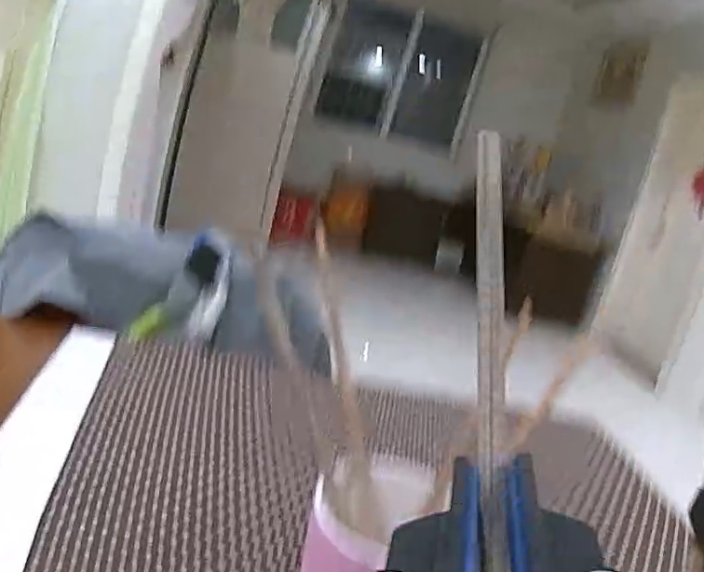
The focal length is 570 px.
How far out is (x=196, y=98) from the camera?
134.15 inches

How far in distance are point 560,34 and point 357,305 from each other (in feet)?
10.254

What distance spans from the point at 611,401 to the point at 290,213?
2.940 metres

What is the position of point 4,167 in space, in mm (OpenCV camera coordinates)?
(-1337, -454, 1845)

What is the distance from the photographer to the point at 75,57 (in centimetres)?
188.7

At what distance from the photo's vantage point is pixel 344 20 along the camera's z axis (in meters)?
4.416

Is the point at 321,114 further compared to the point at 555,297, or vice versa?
the point at 321,114

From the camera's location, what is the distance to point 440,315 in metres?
3.595

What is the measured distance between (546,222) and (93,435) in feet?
12.099

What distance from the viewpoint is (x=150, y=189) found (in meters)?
3.054

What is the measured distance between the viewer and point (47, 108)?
1.916 metres

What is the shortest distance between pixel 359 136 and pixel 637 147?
2231mm

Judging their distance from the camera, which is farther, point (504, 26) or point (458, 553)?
point (504, 26)

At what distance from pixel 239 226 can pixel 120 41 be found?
6.053 feet

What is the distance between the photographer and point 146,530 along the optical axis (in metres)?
0.338

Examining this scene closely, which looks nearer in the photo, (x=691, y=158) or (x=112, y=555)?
(x=112, y=555)

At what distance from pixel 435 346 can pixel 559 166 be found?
2.551 metres

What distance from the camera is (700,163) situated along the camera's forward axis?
3.206 meters

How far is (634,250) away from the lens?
3596mm

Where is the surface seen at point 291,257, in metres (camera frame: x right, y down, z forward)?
(-0.431, -0.202, 4.075)

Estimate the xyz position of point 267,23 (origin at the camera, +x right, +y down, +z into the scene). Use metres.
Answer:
(-0.597, -1.629, 3.332)

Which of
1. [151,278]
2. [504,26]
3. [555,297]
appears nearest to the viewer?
[151,278]

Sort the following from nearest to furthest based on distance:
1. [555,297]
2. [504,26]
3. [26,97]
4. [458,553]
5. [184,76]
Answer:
[458,553], [26,97], [184,76], [555,297], [504,26]
